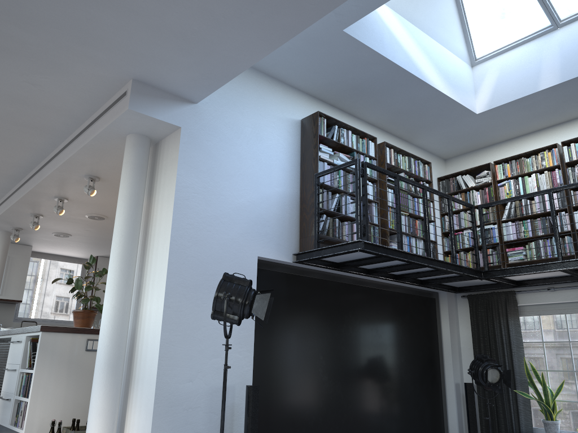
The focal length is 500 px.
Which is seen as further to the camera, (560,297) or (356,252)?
(560,297)

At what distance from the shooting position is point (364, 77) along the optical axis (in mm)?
5707

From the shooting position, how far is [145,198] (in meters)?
5.02

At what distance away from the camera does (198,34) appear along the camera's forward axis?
390 centimetres

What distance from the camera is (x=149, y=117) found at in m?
4.59

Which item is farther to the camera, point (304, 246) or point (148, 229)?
point (304, 246)

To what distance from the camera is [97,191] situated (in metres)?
6.64

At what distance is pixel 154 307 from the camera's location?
14.3 ft

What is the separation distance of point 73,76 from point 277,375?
3.44 meters

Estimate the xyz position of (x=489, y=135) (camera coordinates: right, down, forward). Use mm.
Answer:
(2818, -866, 7045)

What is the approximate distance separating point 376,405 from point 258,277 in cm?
221

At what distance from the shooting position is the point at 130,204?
4696 millimetres

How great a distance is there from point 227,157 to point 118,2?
1.87 m

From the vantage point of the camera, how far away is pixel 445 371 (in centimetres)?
685

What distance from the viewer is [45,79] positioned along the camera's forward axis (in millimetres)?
4585

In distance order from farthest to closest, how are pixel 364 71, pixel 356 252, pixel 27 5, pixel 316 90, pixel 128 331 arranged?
1. pixel 316 90
2. pixel 364 71
3. pixel 356 252
4. pixel 128 331
5. pixel 27 5

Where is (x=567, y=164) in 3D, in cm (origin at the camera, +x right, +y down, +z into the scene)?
(349, -40, 626)

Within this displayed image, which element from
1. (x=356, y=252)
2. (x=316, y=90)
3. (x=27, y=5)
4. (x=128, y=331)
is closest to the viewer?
(x=27, y=5)

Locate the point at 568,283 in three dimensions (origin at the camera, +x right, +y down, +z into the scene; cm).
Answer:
(344, 107, 616)

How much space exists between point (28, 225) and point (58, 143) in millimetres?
3222

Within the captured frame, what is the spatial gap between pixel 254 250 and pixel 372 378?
88.8 inches

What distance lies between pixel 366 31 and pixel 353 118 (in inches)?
61.4
